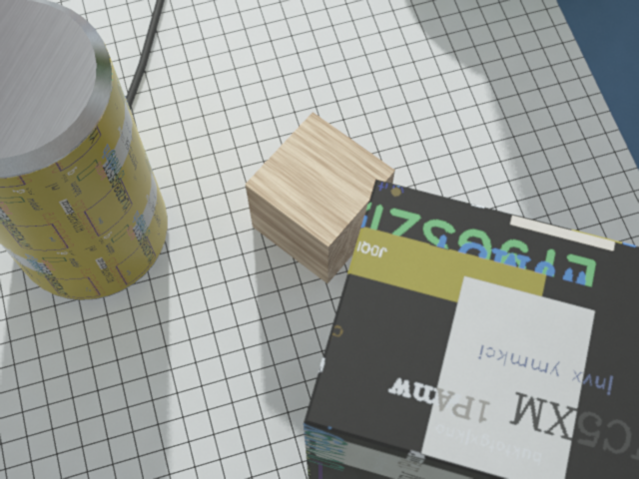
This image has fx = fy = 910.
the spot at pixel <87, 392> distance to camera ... 368 millimetres
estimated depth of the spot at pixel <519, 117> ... 417 millimetres
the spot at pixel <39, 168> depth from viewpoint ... 275 millimetres
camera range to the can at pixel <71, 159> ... 281 millimetres
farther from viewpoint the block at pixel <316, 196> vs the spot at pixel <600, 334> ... the block at pixel <316, 196>
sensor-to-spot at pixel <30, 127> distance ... 276 millimetres
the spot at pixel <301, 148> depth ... 364 millimetres
